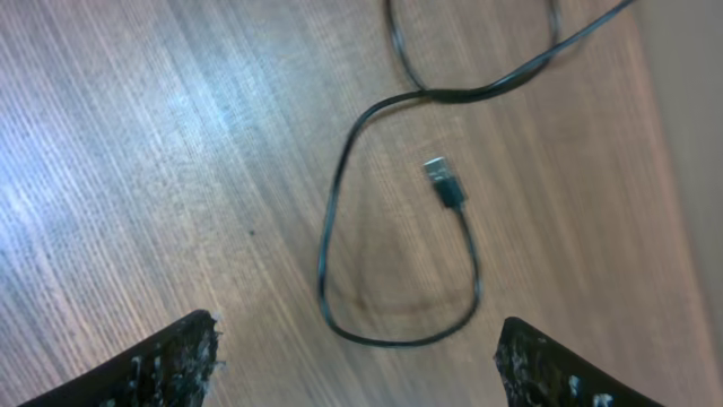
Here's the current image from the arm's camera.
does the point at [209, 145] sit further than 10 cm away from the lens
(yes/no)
Yes.
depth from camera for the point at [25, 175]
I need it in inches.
Its depth is about 6.8 in.
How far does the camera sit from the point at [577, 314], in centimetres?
24.7 cm.
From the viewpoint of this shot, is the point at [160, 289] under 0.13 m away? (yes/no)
No.
